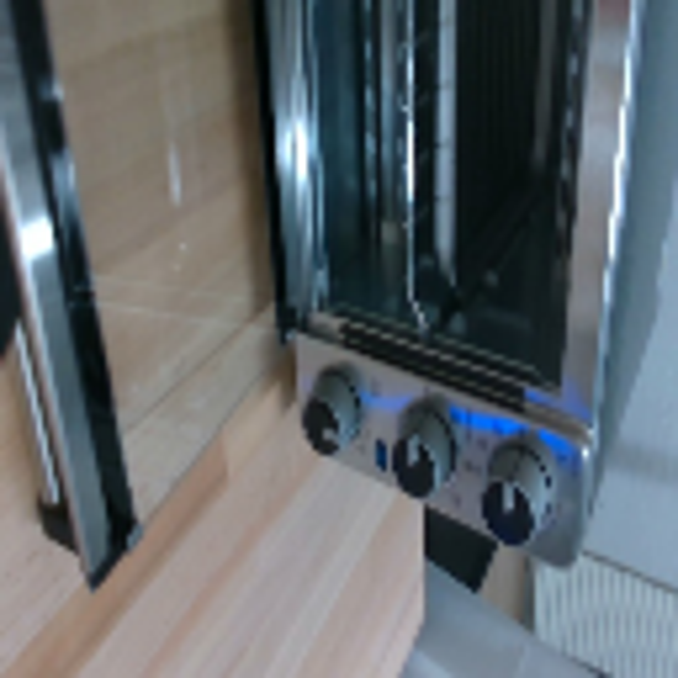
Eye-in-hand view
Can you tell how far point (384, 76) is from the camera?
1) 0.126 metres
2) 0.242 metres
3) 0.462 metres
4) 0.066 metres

3) 0.462 metres

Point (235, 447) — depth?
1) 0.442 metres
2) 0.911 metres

1) 0.442 metres

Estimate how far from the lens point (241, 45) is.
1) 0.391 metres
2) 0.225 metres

1) 0.391 metres

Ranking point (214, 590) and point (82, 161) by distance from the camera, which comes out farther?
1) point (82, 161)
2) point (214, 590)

2) point (214, 590)

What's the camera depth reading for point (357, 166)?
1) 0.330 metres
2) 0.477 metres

2) 0.477 metres

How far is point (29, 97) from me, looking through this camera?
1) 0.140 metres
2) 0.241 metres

2) 0.241 metres

